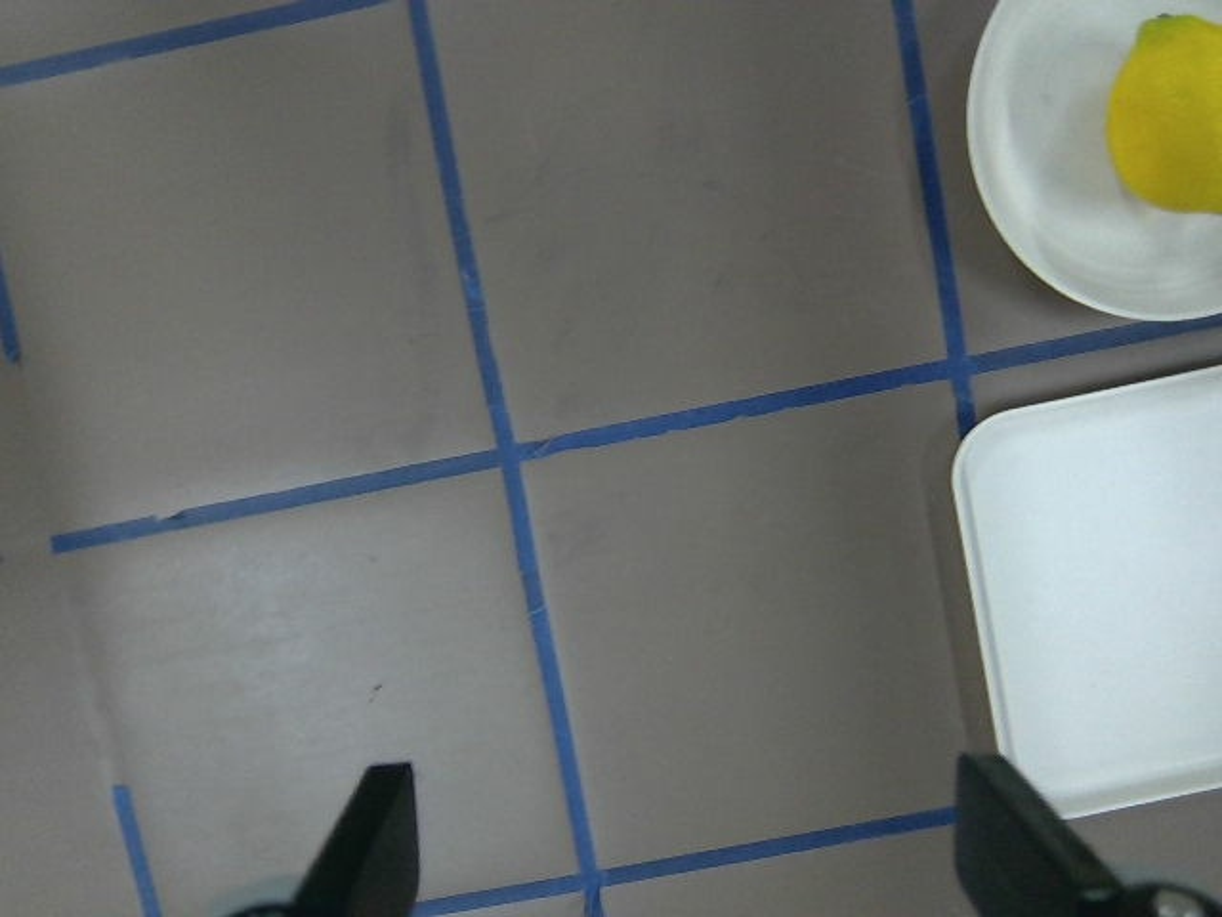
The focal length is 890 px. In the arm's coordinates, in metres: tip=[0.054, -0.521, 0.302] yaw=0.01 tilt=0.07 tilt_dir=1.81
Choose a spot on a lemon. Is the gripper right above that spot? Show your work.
Lemon: at (1169, 115)
Spot straight below the gripper: (649, 542)
Offset right in the picture ≈ 0.229 m
Offset up in the picture ≈ 0.193 m
Picture right, in the arm's axes = (cos(yaw), sin(yaw)) = (cos(0.01), sin(0.01)) = (1.000, 0.010)
Picture up, in the arm's axes = (-sin(yaw), cos(yaw)) = (-0.010, 1.000)
Move = offset right × picture right + offset up × picture up = 0.229 × (1.000, 0.010) + 0.193 × (-0.010, 1.000) = (0.227, 0.195) m
Goal = tip + move = (0.054, -0.521) + (0.227, 0.195) = (0.281, -0.326) m
Length of the move = √(0.227² + 0.195²) = 0.299 m
Lined up (within 0.02 m)? 0.299 ≥ 0.02, so no
